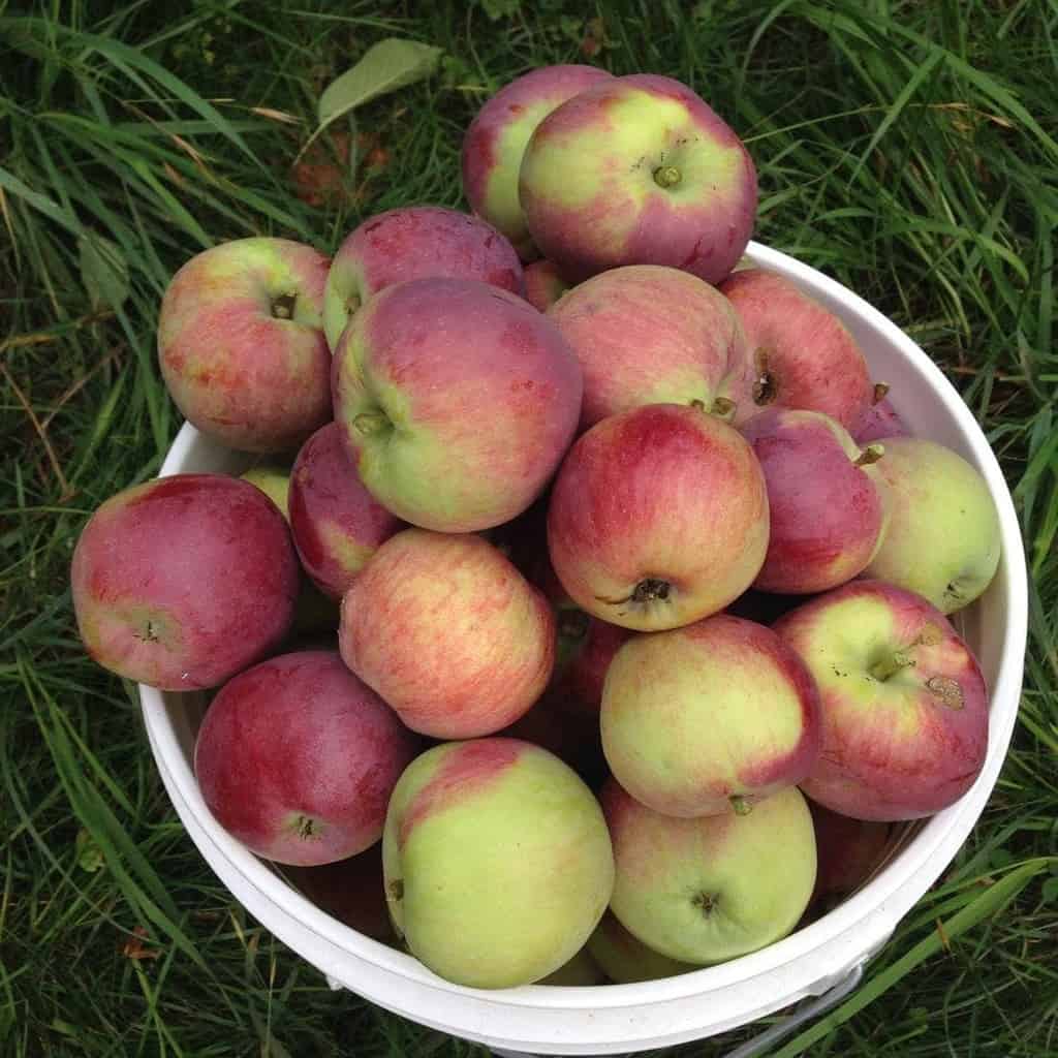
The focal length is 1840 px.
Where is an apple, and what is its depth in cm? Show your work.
Position in the image: (455, 402)
Edges: (400, 283), (510, 519)
Size in the image = √((510 − 400)² + (519 − 283)²) = 260 px
True size ≈ 7.7 cm
Depth = focal length × true size / size in the image = 1840 × 7.7 / 260 = 54.5 cm
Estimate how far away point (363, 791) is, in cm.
57.5
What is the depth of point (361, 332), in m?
0.553
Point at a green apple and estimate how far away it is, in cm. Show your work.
Position in the image: (494, 863)
Edges: (475, 740), (516, 983)
Size in the image = √((516 − 475)² + (983 − 740)²) = 246 px
True size ≈ 7.3 cm
Depth = focal length × true size / size in the image = 1840 × 7.3 / 246 = 54.6 cm
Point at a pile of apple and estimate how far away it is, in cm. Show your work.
Position in the image: (555, 562)
Edges: (275, 238), (828, 905)
Size in the image = √((828 − 275)² + (905 − 238)²) = 866 px
True size ≈ 27.2 cm
Depth = focal length × true size / size in the image = 1840 × 27.2 / 866 = 57.8 cm
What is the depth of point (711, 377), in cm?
58.0
